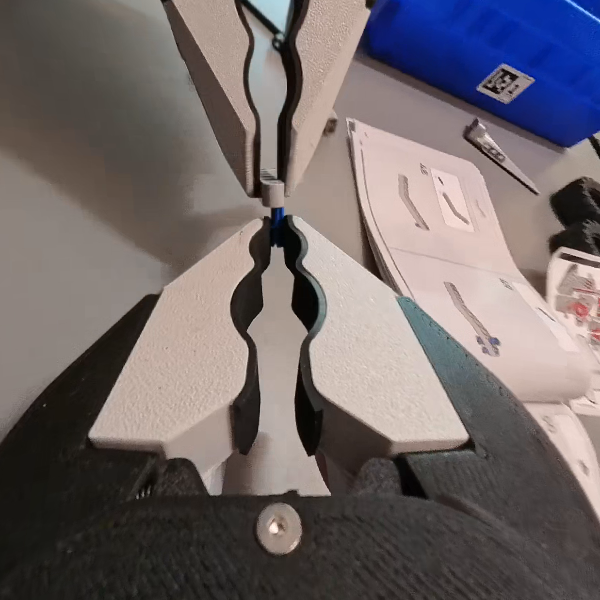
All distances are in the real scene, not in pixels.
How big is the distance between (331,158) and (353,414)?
0.684 feet

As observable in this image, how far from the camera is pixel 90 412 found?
0.224 feet

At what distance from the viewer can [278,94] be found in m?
0.247

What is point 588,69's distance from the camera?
32.9 cm

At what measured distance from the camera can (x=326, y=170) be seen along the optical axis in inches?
9.45

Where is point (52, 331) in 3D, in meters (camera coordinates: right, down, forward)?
(-0.091, 0.010, 0.139)

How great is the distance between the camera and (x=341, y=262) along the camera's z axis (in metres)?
0.107

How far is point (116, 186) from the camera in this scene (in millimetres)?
170

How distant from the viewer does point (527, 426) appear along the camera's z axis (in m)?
0.072

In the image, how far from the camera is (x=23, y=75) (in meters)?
0.167

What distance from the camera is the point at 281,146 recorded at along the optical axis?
0.430 ft

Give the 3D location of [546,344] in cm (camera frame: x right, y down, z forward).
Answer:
(13.3, 2.1, 22.8)

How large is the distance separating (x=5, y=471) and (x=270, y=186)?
10.2cm

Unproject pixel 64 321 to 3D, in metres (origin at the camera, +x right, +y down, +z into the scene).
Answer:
(-0.088, 0.007, 0.142)
